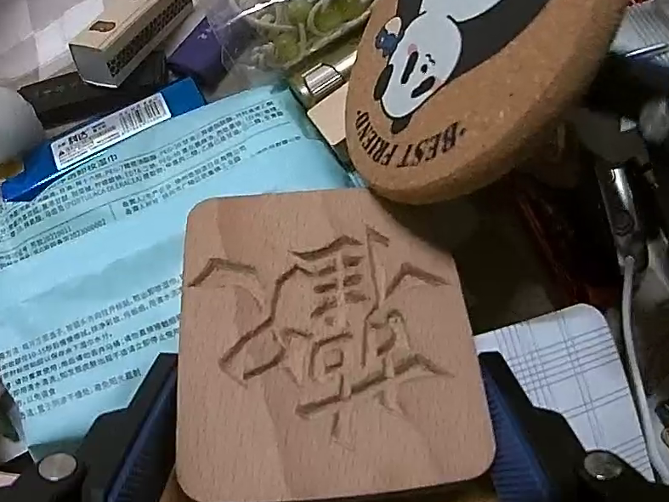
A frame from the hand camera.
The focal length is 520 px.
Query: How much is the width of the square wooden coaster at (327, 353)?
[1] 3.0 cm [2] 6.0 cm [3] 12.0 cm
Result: [2]
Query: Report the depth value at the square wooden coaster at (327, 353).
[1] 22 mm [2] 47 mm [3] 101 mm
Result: [3]
